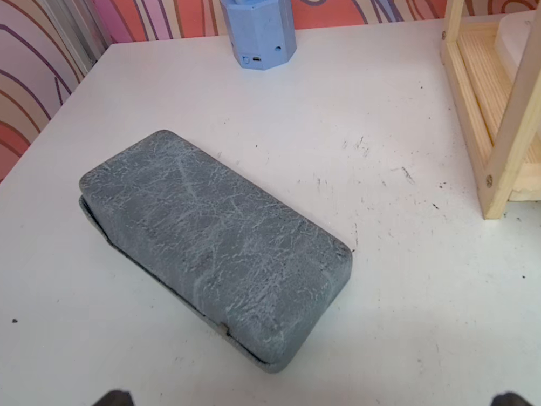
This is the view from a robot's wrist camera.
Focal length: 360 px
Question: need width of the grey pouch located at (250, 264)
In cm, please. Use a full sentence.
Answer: A gripper closing on the grey pouch located at (250, 264) needs an opening of about 6.9 centimetres.

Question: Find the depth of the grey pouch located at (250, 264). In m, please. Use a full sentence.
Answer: The estimated depth of the grey pouch located at (250, 264) from the camera is 0.175 metres.

